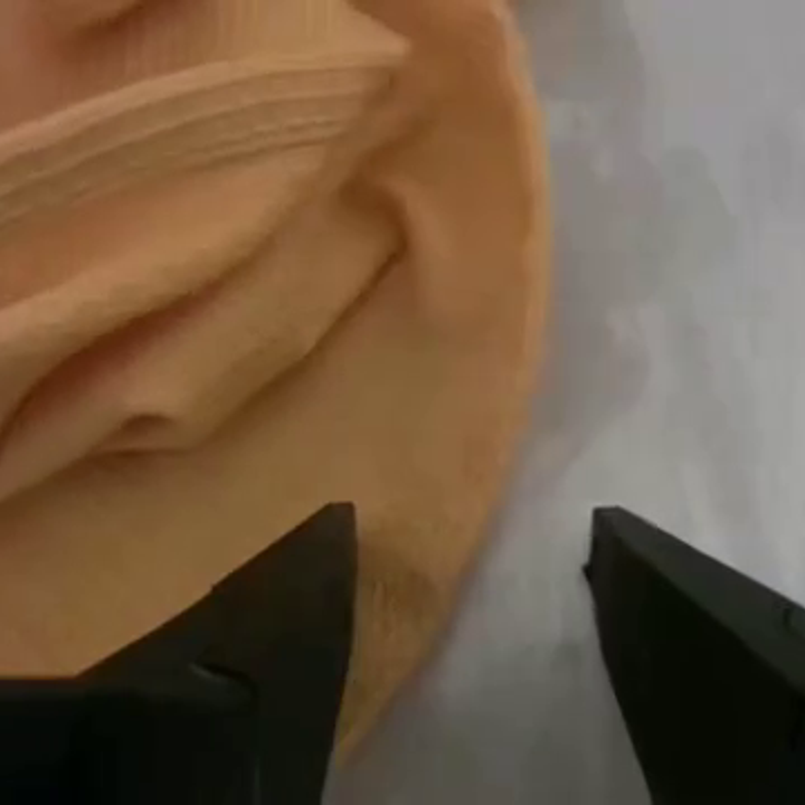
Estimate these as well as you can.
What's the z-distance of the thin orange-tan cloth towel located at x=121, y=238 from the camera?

3.4 inches.

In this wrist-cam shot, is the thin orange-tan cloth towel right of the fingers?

No.

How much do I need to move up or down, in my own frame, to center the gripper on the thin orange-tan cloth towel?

1.7 inches up.

